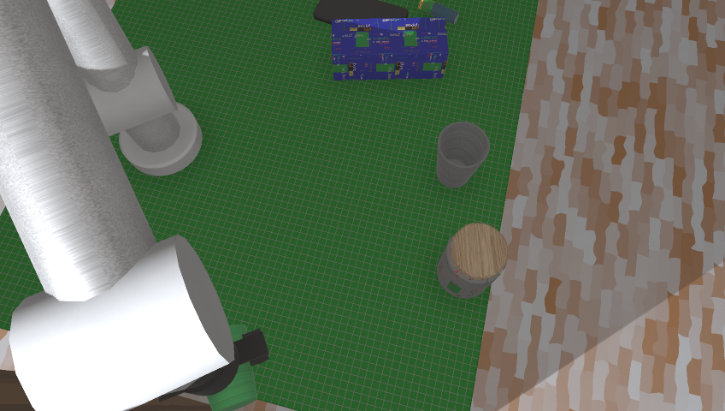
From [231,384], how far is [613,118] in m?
1.564

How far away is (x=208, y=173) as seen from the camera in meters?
0.808

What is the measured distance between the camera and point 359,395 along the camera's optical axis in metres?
0.690

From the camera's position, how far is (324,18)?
0.906 meters

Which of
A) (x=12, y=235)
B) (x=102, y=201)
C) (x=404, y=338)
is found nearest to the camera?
(x=102, y=201)

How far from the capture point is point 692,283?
1.490m

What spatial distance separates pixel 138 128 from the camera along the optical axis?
0.716 meters

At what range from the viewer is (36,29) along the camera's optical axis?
0.314 metres

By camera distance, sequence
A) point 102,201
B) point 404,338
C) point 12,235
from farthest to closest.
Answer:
point 12,235
point 404,338
point 102,201

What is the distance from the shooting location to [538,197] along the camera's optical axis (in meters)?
1.588

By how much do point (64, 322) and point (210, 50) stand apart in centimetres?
69.1

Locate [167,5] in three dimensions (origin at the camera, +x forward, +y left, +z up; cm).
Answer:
(92.8, 34.8, 35.7)

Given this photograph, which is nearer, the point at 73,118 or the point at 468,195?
the point at 73,118

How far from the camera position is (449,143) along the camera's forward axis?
0.769 meters

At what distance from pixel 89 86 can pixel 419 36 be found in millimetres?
478

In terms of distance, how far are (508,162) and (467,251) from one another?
0.238 meters

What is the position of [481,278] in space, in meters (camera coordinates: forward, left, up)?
(0.630, -0.145, -0.089)

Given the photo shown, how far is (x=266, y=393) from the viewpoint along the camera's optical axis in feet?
2.267

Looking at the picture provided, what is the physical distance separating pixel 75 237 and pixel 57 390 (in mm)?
84

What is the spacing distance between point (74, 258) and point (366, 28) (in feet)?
2.081

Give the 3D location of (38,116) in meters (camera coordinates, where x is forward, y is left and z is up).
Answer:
(0.301, 0.188, 0.052)

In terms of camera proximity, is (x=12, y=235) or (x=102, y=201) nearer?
(x=102, y=201)
